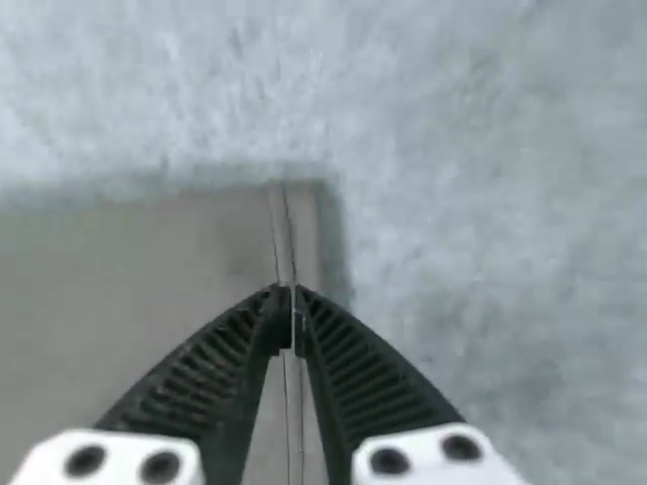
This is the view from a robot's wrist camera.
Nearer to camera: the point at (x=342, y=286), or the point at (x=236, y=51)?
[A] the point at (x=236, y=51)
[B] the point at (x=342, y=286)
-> A
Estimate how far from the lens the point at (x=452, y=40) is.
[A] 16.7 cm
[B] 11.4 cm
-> A
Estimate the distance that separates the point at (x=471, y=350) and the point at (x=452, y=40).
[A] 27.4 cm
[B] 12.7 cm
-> B
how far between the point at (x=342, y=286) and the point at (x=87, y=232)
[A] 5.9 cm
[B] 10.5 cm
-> B
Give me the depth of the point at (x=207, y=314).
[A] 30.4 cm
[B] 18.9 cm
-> B
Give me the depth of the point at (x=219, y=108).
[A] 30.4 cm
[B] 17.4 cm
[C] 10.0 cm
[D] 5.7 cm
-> B
